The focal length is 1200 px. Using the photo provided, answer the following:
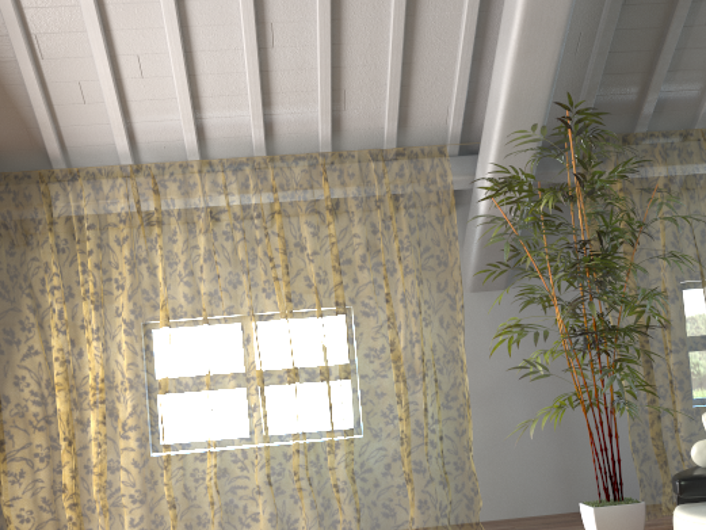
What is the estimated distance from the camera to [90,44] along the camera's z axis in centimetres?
703

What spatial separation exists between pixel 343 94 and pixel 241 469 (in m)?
8.23

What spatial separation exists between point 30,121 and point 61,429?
1411 cm

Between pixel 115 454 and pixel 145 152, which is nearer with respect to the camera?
pixel 145 152

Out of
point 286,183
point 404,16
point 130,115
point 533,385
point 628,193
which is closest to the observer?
point 404,16

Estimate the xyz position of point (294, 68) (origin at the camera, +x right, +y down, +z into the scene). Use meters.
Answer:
(-0.35, -1.19, 7.35)

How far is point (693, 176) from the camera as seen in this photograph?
43.4 ft

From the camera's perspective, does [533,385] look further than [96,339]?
No

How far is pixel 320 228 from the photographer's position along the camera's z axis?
49.1ft

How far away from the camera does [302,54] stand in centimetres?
726

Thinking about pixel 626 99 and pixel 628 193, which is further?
pixel 628 193

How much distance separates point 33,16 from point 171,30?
75 centimetres

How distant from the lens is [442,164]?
14146mm

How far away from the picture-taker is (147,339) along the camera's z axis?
1499 cm

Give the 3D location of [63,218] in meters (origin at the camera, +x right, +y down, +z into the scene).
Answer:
(-3.87, -0.61, 16.38)

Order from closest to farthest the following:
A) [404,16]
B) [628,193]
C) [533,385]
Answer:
[404,16] < [533,385] < [628,193]

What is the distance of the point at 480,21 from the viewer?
281 inches

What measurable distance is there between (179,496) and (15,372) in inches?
120

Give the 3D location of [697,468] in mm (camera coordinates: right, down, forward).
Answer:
(1602, 946, 5482)

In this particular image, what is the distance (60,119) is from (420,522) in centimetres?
754

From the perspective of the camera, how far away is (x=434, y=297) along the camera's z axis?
46.4 ft

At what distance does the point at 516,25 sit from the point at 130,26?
7.20 ft

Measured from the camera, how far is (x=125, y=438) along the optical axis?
50.8 feet
